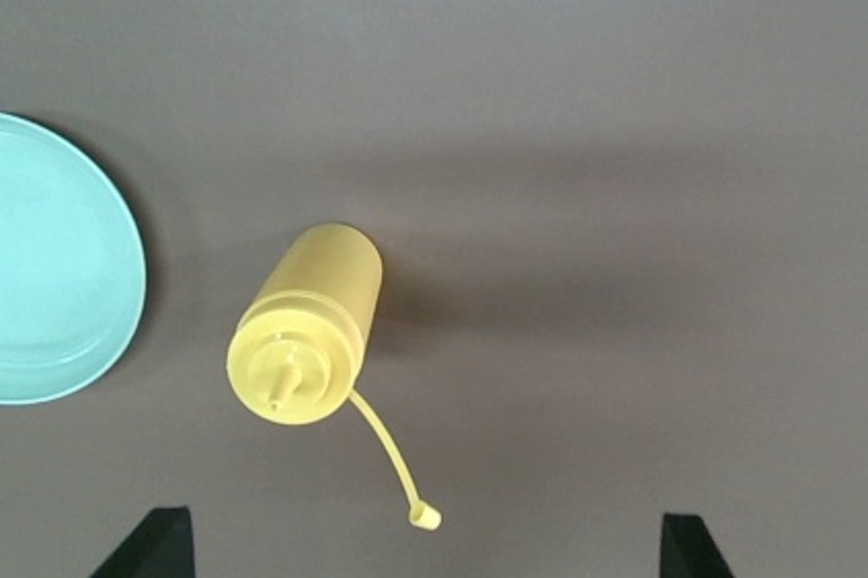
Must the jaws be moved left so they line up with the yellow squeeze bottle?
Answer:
Yes.
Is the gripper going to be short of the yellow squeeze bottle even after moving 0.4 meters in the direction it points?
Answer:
No.
